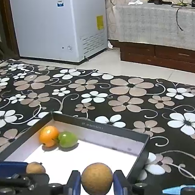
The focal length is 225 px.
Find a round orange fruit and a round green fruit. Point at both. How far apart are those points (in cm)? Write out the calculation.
Round orange fruit: pixel (49, 135), depth ≈ 34.6 cm
Round green fruit: pixel (68, 139), depth ≈ 34.4 cm
Offset across the image ≈ 3.1 cm
Depth offset = 34.6 − 34.4 = 0.2 cm
Distance = √(offset across the image² + depth offset²) = √(3.1² + 0.2²) = 3.1 cm
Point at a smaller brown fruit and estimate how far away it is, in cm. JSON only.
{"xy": [35, 168], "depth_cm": 24.7}
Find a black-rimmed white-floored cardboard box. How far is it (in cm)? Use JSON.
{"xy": [110, 130], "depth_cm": 32.9}
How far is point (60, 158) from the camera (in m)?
0.338
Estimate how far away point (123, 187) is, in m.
0.109
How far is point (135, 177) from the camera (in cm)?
27.6
